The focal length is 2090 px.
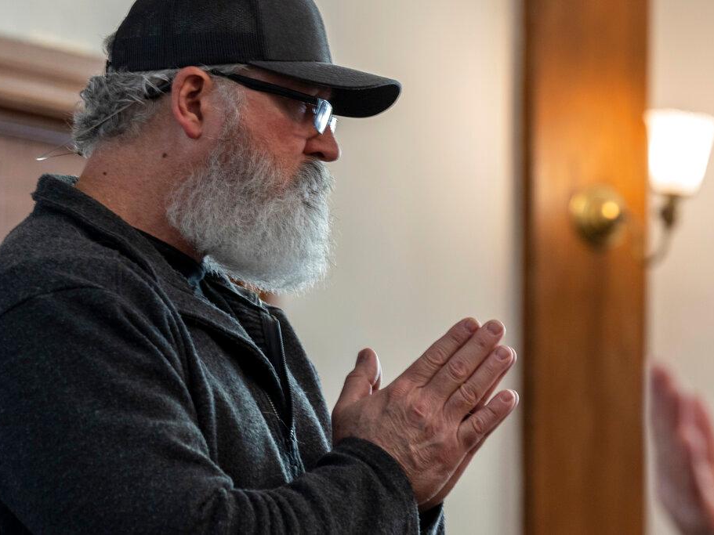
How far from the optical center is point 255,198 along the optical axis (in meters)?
2.96

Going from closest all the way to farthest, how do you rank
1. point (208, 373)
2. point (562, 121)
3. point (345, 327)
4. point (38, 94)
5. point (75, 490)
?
point (75, 490), point (208, 373), point (38, 94), point (345, 327), point (562, 121)

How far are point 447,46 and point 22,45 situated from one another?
5.93 feet

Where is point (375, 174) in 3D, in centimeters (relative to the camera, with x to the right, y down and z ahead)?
(5, -24, 548)

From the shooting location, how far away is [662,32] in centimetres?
700

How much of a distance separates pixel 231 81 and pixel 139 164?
198 mm

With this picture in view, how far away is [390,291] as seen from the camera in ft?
18.2

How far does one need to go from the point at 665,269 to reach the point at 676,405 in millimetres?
4741

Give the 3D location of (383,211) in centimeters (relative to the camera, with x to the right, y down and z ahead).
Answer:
(7, -15, 553)

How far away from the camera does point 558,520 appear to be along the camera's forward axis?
6040 mm

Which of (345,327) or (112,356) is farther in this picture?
(345,327)

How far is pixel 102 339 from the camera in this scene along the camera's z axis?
2.16m

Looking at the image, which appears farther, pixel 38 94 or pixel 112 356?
pixel 38 94

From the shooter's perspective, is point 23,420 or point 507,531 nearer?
point 23,420

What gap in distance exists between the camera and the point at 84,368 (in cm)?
212

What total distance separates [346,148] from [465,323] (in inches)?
110

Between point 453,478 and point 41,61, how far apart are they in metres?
2.06

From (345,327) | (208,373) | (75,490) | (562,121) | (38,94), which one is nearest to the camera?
(75,490)

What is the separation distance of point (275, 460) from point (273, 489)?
247 millimetres

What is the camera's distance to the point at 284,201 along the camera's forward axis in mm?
2989

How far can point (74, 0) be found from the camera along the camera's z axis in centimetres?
452

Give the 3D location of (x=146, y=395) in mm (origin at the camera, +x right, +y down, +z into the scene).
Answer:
(-215, 130, 2134)

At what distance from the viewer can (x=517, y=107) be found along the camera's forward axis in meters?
6.17
